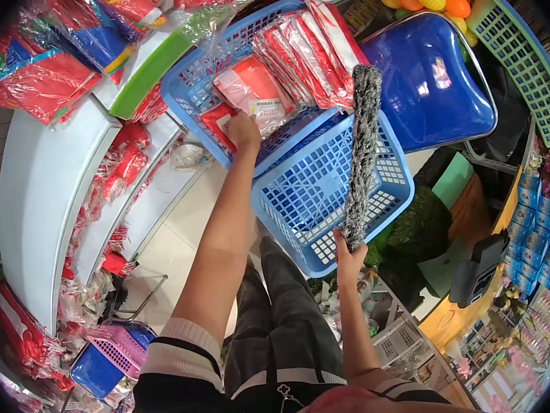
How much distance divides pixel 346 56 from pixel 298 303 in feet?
2.486

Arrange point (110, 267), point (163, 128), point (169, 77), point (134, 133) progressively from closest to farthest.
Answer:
point (169, 77), point (134, 133), point (163, 128), point (110, 267)

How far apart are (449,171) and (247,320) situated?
1485 millimetres

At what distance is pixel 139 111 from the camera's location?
386mm

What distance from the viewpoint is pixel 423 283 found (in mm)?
1141

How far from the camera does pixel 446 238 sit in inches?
40.09

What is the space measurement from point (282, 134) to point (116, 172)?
17.92 inches

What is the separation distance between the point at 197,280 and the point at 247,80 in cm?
47.9

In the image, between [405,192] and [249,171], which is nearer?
[249,171]

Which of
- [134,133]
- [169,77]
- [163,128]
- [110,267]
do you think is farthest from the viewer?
[110,267]

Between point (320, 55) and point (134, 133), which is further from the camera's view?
point (134, 133)

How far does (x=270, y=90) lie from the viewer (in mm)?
500

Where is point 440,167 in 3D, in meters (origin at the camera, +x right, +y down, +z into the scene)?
(1.130, -0.271, 1.098)

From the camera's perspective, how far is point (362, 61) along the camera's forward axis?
0.359m

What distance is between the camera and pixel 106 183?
0.427 metres

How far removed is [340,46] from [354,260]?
0.437 meters

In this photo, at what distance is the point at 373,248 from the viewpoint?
1.176 metres

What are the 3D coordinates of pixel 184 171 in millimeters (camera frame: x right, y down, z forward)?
(-387, -149, 841)

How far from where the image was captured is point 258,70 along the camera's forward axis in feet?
1.542

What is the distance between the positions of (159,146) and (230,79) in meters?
0.273

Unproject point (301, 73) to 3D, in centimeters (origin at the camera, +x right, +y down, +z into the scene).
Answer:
(6.0, -30.3, 41.3)

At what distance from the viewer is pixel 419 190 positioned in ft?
3.477
